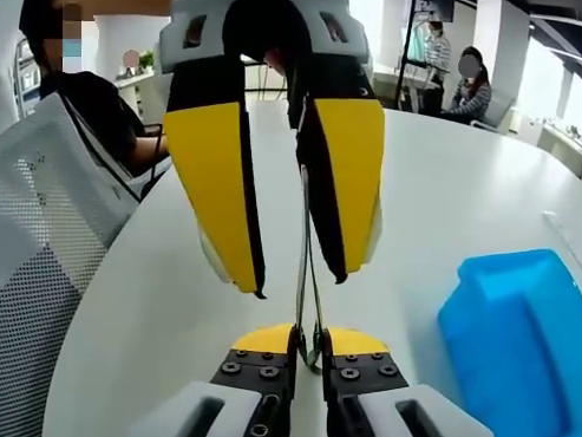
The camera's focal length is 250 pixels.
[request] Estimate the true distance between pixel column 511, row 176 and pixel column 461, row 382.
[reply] 0.433 metres
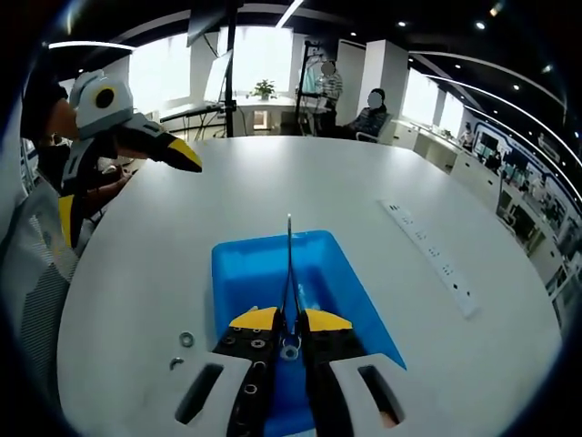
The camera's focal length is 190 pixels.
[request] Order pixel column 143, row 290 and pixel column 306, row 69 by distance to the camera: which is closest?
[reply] pixel column 143, row 290
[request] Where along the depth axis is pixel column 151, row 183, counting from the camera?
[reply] 0.352 metres
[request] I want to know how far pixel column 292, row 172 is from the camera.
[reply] 0.429 metres
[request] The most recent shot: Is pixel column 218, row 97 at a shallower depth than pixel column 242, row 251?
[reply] nope
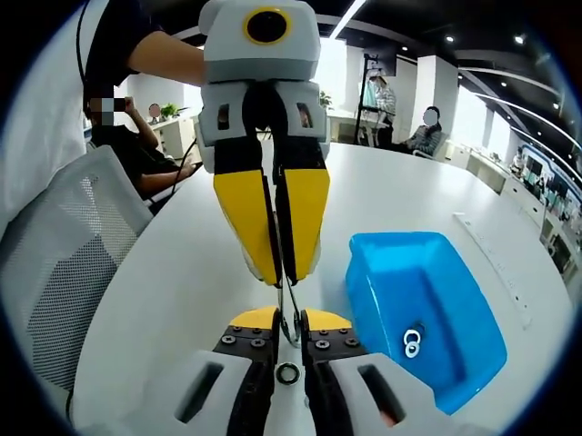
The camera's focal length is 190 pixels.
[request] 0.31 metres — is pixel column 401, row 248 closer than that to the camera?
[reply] yep
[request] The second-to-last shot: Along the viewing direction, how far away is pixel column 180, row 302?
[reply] 0.169 metres
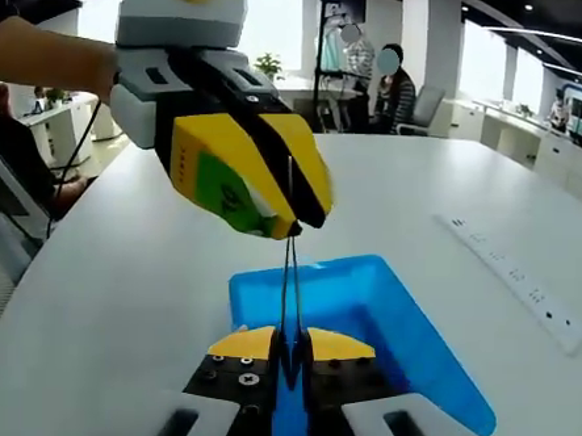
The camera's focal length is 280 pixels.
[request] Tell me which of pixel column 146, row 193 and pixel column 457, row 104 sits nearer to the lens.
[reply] pixel column 146, row 193
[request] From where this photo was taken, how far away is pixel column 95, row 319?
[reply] 0.196 metres
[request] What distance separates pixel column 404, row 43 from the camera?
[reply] 3.491 metres
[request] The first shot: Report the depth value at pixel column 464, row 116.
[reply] 1.482 metres
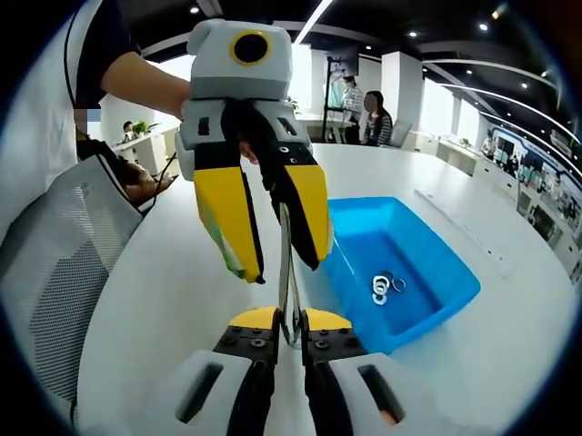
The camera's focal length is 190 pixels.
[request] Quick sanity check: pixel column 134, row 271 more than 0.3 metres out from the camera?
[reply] nope
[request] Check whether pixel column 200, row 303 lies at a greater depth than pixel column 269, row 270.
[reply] nope
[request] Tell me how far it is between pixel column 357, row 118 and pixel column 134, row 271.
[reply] 2.597 metres
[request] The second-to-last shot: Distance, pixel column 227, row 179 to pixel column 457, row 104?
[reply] 3.499 metres
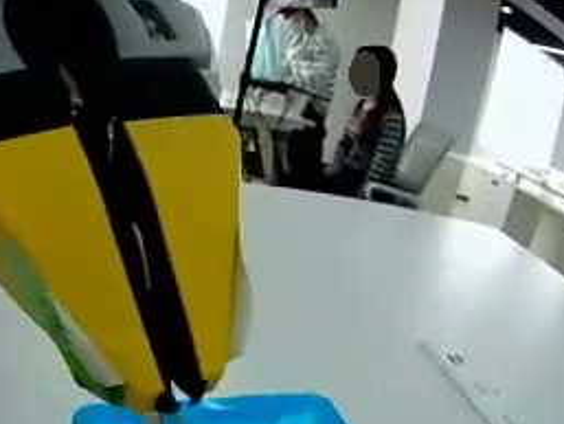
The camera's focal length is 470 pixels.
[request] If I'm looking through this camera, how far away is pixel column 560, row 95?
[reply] 4.917 metres
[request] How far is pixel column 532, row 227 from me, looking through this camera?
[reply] 2.882 metres
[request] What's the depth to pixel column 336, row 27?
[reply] 4.308 metres
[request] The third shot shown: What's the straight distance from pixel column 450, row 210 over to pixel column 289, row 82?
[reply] 0.412 metres
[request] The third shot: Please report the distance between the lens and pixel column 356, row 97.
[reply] 3.270 metres
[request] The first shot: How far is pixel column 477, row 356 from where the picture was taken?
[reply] 0.094 metres
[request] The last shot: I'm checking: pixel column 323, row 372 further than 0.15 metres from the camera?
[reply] yep
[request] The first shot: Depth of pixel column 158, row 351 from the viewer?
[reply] 0.128 metres
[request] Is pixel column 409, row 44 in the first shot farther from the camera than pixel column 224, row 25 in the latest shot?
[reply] nope
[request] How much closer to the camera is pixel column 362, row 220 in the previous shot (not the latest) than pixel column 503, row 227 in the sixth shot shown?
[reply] 2.592 metres
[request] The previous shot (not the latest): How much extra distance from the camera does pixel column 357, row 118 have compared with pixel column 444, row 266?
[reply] 1.962 metres
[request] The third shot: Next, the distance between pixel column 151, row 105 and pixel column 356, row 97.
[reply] 4.164 metres
